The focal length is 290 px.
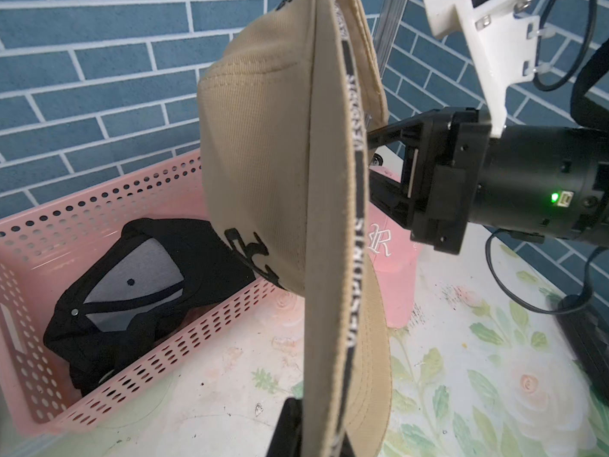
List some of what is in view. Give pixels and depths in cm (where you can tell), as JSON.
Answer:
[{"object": "black cap", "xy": [137, 282], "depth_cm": 39.4}, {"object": "baseball cap", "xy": [264, 161]}]

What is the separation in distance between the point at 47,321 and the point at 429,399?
1.628 feet

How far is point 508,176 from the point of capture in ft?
0.485

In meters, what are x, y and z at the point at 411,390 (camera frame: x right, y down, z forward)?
(0.142, 0.201, 0.377)

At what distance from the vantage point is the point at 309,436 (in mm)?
65

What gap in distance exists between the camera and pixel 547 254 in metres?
0.557

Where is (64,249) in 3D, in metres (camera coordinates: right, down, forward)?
(-0.332, 0.028, 0.405)

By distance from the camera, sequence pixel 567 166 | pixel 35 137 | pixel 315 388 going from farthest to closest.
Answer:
pixel 35 137, pixel 567 166, pixel 315 388

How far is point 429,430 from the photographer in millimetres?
351

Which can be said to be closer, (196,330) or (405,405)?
(196,330)

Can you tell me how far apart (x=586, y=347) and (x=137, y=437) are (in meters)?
0.625

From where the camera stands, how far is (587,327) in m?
0.438

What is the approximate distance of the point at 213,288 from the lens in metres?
0.387

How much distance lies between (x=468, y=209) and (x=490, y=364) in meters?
0.382

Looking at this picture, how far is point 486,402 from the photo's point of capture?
38.3 cm

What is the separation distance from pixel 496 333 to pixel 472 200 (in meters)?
0.409

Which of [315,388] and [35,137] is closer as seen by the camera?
[315,388]

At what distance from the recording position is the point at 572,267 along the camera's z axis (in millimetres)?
530
